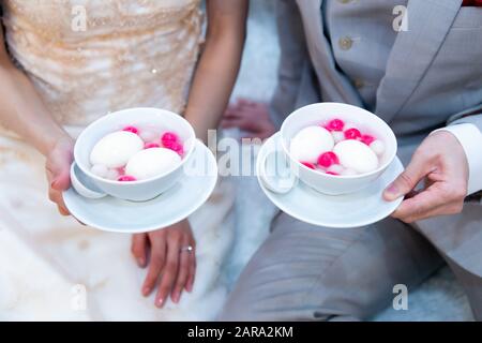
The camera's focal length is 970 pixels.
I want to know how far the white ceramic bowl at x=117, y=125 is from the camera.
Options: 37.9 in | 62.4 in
37.9 in
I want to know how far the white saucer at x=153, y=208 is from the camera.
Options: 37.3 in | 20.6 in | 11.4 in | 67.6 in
37.3 in
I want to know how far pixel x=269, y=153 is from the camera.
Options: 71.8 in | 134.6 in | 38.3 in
38.3 in
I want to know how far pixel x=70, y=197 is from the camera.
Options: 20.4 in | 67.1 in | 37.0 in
37.0 in
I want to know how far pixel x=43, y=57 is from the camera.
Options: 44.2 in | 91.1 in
44.2 in
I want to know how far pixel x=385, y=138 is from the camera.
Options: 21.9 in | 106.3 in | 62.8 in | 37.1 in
37.1 in
